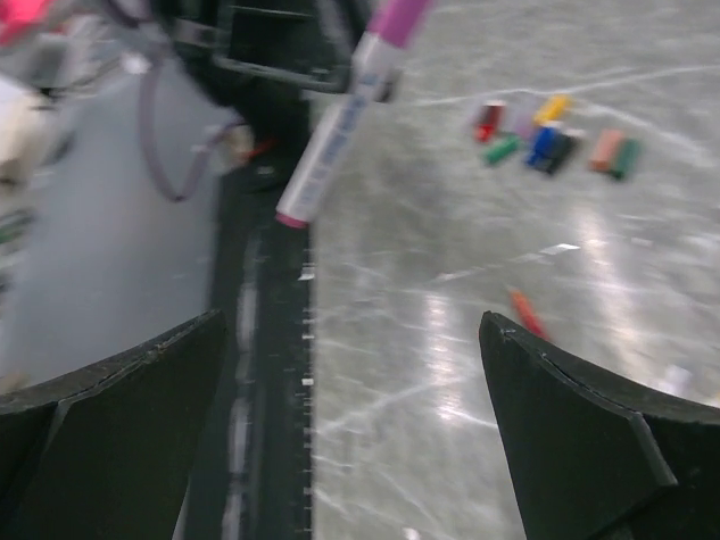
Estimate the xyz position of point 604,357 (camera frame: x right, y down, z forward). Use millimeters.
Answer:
(153, 55, 276)

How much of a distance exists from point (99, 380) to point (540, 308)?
280 mm

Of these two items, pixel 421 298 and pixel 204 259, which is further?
pixel 204 259

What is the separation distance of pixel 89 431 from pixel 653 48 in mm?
445

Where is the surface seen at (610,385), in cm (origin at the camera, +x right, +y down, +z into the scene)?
(4.8, 2.2, 8.5)

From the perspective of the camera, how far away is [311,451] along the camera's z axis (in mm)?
335

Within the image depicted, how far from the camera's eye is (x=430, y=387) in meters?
0.32

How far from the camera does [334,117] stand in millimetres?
165

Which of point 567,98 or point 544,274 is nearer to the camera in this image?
point 544,274

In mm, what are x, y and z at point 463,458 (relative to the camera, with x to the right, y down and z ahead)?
(67, 122, 288)

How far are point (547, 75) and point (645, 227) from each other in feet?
0.56

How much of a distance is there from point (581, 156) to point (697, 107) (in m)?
0.08

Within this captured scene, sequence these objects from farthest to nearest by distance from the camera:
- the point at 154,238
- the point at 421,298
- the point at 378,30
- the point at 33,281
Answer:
1. the point at 33,281
2. the point at 154,238
3. the point at 421,298
4. the point at 378,30

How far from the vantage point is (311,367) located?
36.6 cm

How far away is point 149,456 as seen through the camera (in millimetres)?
101

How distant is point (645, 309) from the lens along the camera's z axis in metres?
0.28

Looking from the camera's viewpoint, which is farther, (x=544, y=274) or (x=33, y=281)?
(x=33, y=281)

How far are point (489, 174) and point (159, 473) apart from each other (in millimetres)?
332

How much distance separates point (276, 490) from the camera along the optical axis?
1.093 feet

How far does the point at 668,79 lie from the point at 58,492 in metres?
0.43

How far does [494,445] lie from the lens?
28.3cm

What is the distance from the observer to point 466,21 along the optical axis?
0.46 m

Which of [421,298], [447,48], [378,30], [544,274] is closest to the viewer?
[378,30]
